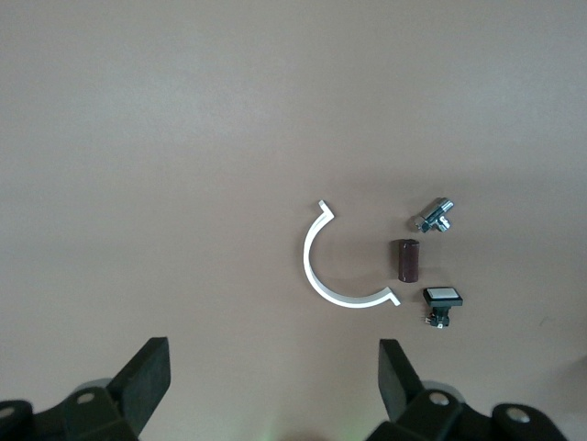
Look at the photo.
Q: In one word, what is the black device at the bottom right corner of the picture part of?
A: Gripper
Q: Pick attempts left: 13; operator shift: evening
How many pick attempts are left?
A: 13 attempts
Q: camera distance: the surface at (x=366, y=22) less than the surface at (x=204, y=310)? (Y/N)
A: Y
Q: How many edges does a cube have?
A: 12 edges
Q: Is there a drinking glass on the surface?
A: No, there isn't.
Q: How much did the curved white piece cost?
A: The photo can't show what the curved white piece cost.
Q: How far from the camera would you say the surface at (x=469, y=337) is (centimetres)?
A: ~58.2 centimetres
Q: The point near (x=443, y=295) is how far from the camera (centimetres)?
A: ~54.0 centimetres
